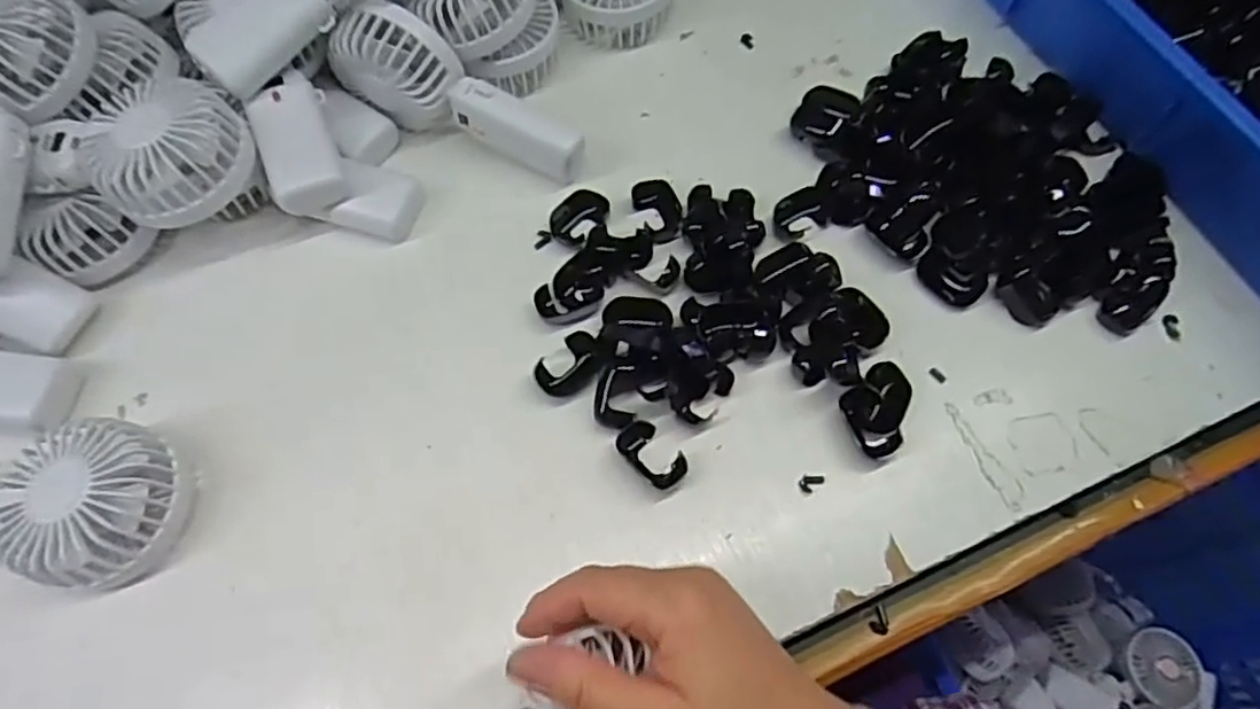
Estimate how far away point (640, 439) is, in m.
0.400
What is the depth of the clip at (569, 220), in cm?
47.6
